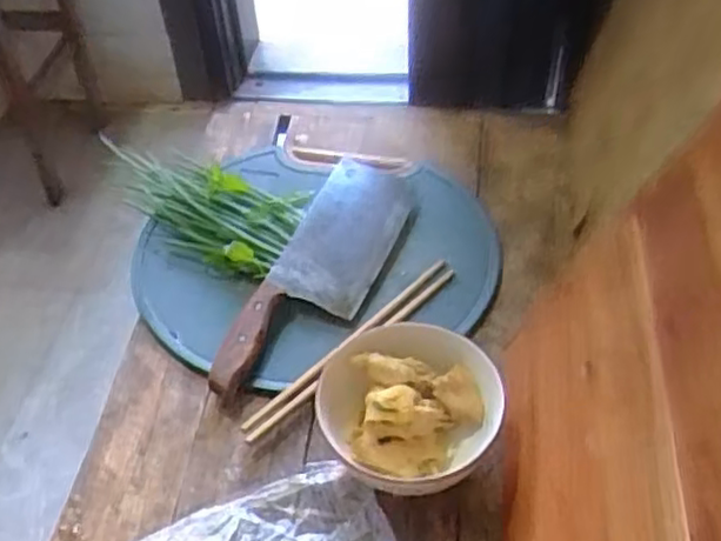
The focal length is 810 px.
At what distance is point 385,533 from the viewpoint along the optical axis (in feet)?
1.989

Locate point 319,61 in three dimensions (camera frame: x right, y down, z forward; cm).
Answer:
(-13.7, -69.2, 267.1)

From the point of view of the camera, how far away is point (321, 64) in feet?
8.755

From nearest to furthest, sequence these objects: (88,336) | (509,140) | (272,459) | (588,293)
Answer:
(588,293)
(272,459)
(509,140)
(88,336)

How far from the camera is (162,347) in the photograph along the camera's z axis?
736mm

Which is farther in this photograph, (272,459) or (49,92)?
(49,92)

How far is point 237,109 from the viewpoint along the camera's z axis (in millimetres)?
998

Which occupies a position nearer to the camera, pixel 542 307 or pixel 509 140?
pixel 542 307

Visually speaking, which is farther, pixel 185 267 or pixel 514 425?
pixel 185 267

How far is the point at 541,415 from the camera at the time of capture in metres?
0.591

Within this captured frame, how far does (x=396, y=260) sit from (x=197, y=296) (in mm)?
195

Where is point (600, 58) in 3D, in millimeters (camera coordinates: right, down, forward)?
(239, -212, 822)

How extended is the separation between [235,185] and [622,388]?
455 mm

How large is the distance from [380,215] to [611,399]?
0.330 metres

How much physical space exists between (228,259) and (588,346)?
1.195 feet

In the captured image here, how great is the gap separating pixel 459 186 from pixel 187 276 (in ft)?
0.960

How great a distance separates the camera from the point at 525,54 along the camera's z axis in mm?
1340

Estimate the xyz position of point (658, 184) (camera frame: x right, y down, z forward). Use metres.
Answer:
(0.197, -0.057, 0.547)

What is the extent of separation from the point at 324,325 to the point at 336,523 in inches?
7.49

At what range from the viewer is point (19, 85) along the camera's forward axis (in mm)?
1754

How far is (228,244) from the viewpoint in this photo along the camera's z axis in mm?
802

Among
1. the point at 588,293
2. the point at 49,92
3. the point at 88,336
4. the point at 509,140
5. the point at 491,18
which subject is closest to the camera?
the point at 588,293

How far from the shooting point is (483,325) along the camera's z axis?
73.8cm
